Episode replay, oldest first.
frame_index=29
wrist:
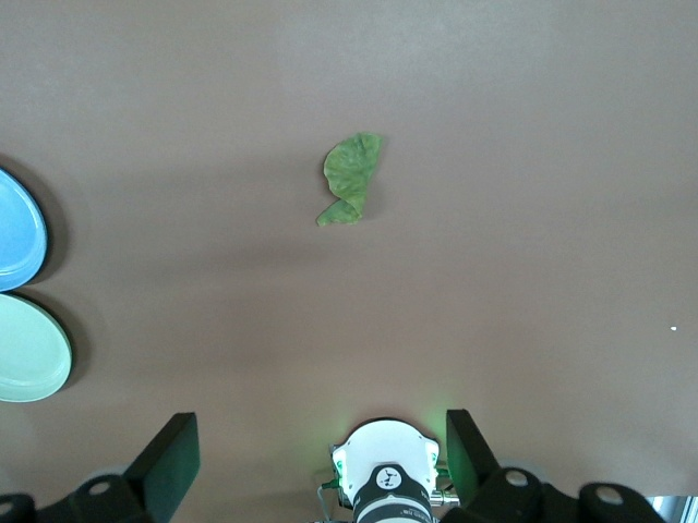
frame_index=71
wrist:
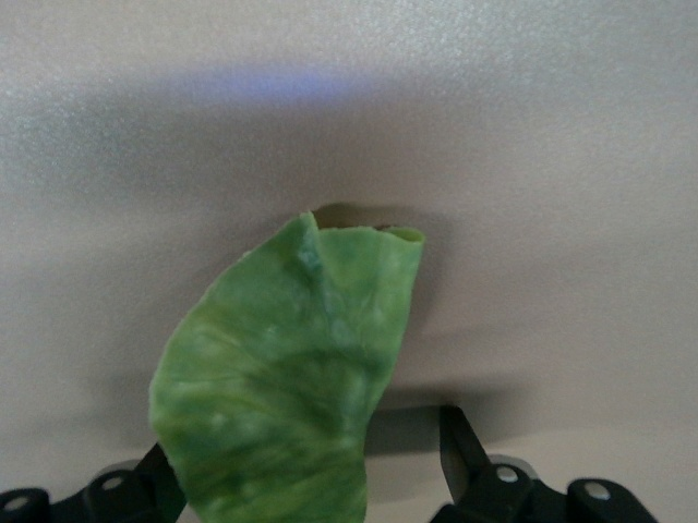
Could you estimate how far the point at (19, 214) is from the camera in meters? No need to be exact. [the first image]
0.57 metres.
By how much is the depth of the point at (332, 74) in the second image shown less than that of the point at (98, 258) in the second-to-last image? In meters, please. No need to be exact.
0.51 metres.
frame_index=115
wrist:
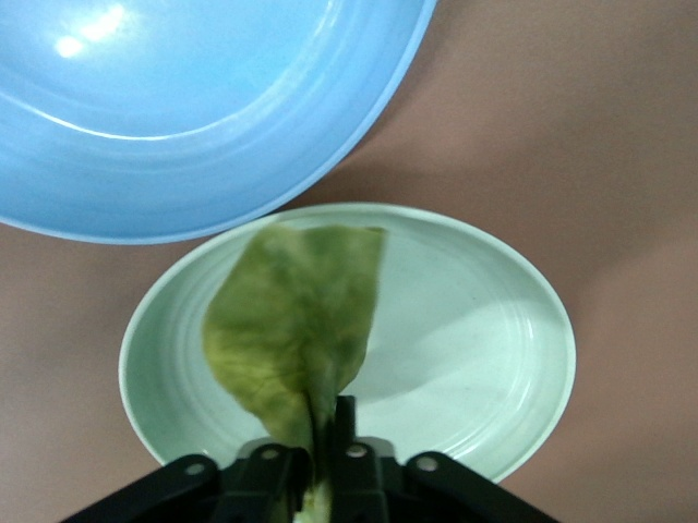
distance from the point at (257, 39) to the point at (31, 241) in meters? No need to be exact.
0.13 metres.
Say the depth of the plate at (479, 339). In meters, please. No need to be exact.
0.19 metres.
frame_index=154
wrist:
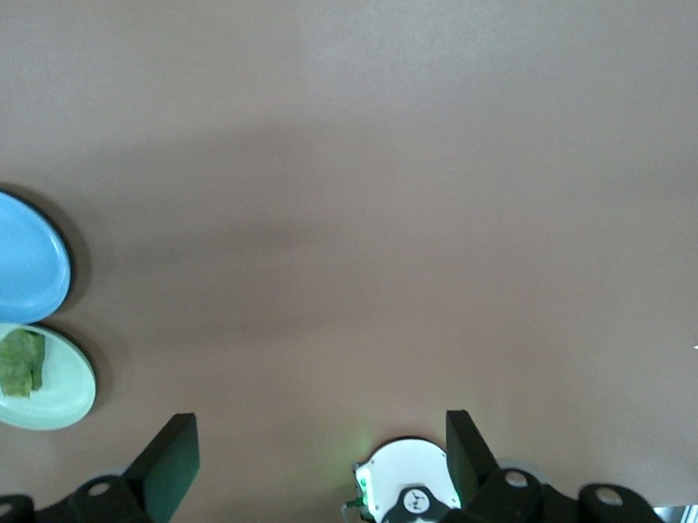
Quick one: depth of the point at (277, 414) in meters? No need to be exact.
0.71 metres.
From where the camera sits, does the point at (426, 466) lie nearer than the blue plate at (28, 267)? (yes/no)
No.
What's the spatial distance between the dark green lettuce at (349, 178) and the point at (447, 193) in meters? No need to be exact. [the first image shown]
0.14 metres.
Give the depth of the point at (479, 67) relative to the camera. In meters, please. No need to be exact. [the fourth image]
0.50 metres.
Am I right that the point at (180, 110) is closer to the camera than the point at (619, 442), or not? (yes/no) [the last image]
Yes.
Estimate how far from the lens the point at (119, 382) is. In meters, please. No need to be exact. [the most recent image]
0.67 metres.
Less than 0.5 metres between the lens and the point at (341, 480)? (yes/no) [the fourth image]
No.
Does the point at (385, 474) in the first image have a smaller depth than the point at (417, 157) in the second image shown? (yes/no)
No.
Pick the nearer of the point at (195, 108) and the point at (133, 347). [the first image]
The point at (195, 108).
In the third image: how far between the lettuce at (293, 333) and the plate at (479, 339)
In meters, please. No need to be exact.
0.10 metres.
